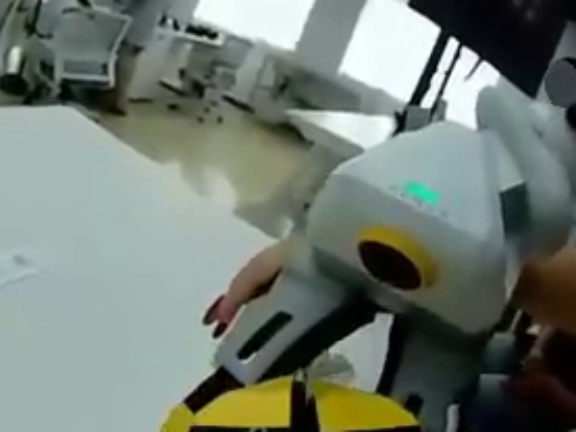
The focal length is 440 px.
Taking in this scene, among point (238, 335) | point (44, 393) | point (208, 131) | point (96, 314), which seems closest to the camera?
point (238, 335)

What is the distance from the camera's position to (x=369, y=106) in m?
4.679

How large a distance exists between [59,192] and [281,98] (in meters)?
4.323

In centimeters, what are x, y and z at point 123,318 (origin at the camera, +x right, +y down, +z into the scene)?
(-21.2, 13.6, 53.2)

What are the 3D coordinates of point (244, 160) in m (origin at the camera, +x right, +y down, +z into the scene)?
(-0.377, -0.471, 3.756)

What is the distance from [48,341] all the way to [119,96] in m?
3.493

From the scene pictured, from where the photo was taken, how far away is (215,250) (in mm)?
776

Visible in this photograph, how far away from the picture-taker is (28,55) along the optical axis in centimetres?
281.5

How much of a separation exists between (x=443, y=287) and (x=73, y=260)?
0.587m

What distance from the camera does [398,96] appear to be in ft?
15.236

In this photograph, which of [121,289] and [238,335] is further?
[121,289]

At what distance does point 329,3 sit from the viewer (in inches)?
185.24

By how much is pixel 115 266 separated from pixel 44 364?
0.750ft

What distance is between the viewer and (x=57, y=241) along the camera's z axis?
60.5 cm

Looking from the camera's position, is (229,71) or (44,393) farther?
(229,71)

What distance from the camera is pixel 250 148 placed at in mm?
4104

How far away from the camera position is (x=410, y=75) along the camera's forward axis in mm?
4548

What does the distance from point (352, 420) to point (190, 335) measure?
0.506 m

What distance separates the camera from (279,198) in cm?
322.4

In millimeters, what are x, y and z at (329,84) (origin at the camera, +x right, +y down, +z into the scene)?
(461, -1468, 4742)

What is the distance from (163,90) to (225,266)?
14.332 ft

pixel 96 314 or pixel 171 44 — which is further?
pixel 171 44

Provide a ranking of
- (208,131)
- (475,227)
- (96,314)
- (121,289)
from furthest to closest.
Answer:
(208,131) → (121,289) → (96,314) → (475,227)
